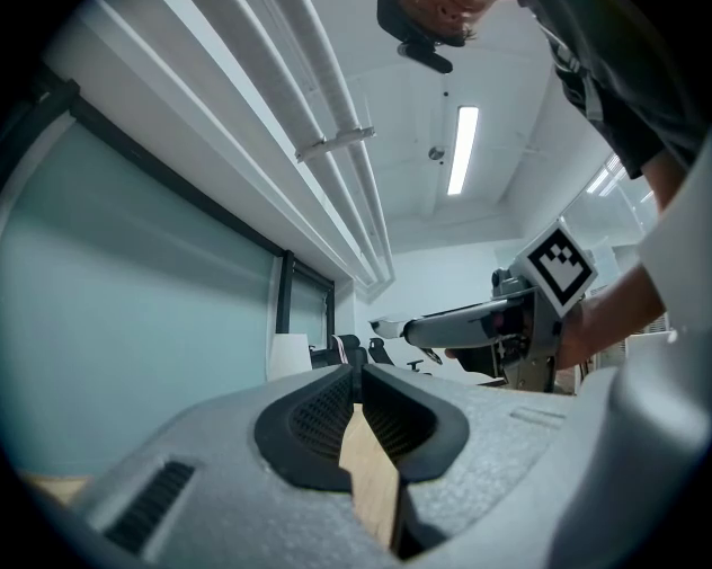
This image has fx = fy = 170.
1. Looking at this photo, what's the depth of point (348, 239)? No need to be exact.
~176 cm
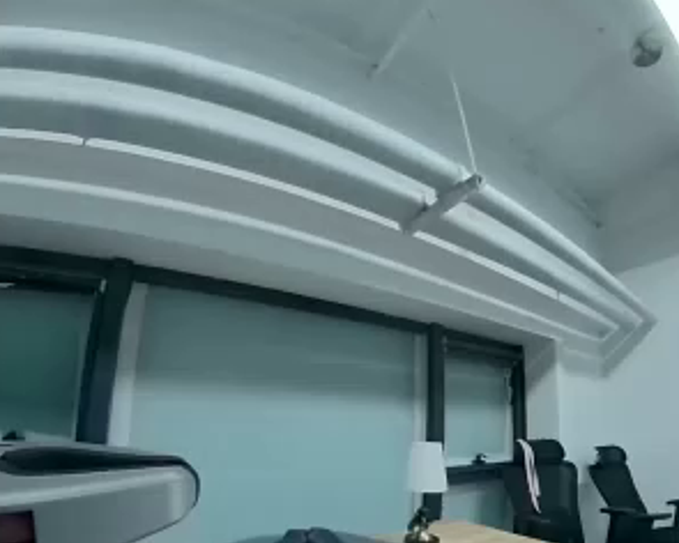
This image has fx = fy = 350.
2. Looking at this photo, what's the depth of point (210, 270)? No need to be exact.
~144 cm
